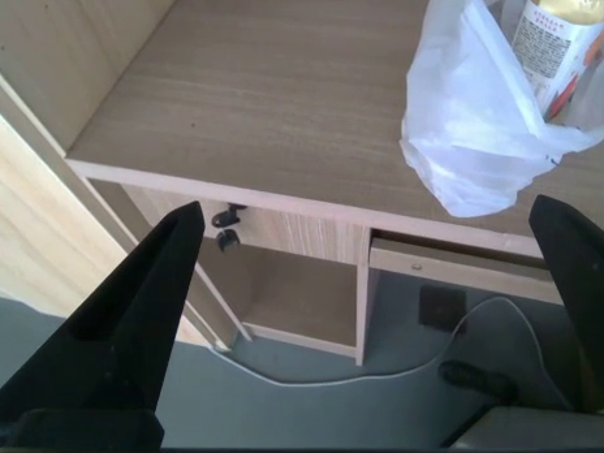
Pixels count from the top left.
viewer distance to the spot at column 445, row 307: 105.6 cm
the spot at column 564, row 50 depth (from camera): 33.7 cm
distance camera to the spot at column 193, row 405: 99.7 cm
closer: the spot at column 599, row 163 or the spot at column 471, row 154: The spot at column 471, row 154
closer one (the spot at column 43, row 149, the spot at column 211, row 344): The spot at column 43, row 149
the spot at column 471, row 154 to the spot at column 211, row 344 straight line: 80.1 cm
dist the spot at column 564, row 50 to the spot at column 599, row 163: 11.5 cm
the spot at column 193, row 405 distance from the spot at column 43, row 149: 74.6 cm
